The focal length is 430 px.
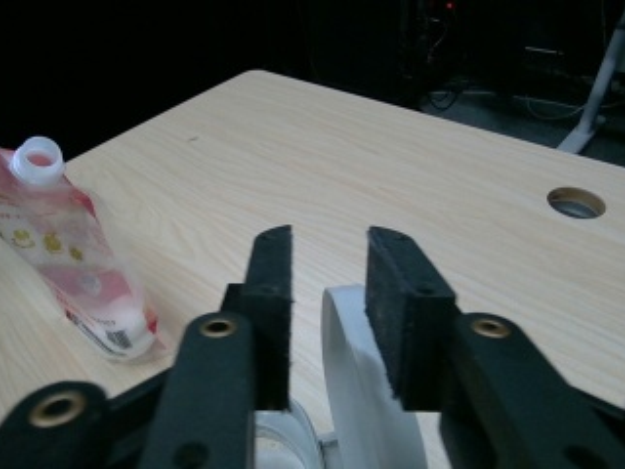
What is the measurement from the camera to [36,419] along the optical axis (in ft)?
0.175

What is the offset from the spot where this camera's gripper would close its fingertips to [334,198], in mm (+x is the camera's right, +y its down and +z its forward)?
(19, -45, 341)

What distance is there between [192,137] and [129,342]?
1.167 feet

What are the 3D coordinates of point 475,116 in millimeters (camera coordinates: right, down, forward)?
(666, -485, 1764)

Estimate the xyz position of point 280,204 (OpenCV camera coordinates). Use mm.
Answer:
(-35, -32, 454)

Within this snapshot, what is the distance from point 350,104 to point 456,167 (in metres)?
0.202

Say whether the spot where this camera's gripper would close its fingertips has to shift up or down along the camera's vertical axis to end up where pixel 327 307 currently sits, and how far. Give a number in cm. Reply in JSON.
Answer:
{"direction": "down", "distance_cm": 1.9}

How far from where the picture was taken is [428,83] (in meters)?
1.841

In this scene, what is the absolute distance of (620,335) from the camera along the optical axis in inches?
12.32

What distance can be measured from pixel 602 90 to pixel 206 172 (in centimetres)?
147.7

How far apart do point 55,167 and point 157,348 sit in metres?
0.178

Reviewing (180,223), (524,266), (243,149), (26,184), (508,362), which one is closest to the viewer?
(508,362)

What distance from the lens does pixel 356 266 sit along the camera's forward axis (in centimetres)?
38.0

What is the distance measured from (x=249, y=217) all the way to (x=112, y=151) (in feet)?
0.866

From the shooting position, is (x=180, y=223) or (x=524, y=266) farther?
(x=180, y=223)

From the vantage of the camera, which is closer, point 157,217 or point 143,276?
point 143,276

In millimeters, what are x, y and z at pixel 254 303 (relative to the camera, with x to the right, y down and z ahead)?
(-10, 12, 75)

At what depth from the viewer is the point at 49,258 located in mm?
255

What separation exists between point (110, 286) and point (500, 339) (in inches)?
9.92

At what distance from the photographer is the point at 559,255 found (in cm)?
37.2

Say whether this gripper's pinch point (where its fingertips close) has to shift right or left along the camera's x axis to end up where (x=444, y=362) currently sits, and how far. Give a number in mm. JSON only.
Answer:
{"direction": "right", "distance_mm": 19}

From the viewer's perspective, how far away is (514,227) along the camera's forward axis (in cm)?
40.1

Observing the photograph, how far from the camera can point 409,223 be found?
41.6 cm

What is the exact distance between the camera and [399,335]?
3.08 inches

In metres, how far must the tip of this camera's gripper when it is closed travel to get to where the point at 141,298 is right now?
0.212

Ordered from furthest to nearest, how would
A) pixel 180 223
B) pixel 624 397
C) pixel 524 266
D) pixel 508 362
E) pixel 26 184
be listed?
pixel 180 223 > pixel 524 266 > pixel 624 397 > pixel 26 184 > pixel 508 362

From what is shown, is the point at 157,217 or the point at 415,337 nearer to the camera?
the point at 415,337
